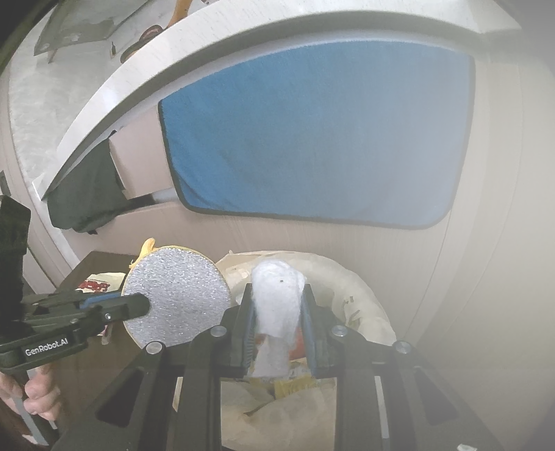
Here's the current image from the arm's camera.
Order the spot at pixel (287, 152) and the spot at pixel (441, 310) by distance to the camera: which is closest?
The spot at pixel (287, 152).
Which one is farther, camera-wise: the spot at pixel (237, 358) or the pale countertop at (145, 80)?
The pale countertop at (145, 80).
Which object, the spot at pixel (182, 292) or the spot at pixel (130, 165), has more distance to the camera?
The spot at pixel (130, 165).
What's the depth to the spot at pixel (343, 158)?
20.2 cm.
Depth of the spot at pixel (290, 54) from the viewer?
15.1 cm.
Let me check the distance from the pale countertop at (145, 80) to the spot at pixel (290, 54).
17.3 cm.
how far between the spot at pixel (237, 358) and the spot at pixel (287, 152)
19.9 cm.
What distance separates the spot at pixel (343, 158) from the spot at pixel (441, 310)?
33.7 cm.
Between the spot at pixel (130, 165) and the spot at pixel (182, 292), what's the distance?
26.8 cm.
